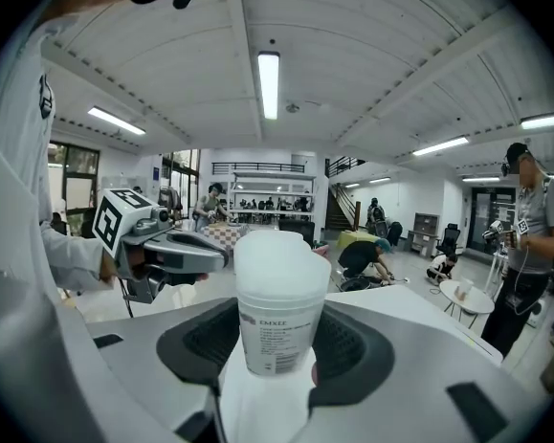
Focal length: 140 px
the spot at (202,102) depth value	214 centimetres
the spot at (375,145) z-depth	340 centimetres
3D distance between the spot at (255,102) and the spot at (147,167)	496 centimetres
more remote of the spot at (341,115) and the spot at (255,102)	The spot at (341,115)
